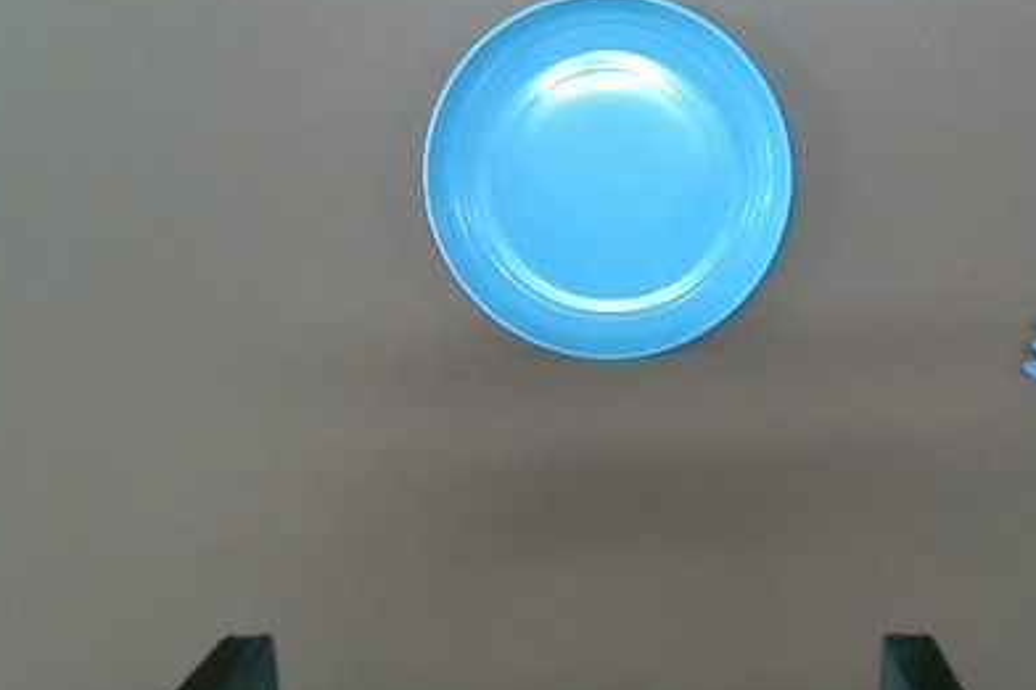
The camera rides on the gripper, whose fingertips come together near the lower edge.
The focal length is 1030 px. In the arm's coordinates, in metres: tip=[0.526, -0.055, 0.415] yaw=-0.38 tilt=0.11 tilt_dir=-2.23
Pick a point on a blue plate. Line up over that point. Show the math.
Blue plate: pixel (606, 159)
Where the gripper would land: (651, 240)
Error right in the image ≈ -0.024 m
Error up in the image ≈ 0.045 m
Image right, in the arm's axes = (cos(yaw), sin(yaw)) = (cos(-0.38), sin(-0.38)) = (0.929, -0.371)
Image up, in the arm's axes = (-sin(yaw), cos(yaw)) = (0.371, 0.929)
Move = error right × image right + error up × image up = -0.024 × (0.929, -0.371) + 0.045 × (0.371, 0.929) = (-0.006, 0.051) m
New position = tip + move = (0.526, -0.055) + (-0.006, 0.051) = (0.520, -0.004) m
Distance to move = √((-0.006)² + 0.051²) = 0.051 m
Lined up before the move (within 0.02 m)? 0.051 ≥ 0.02, so no
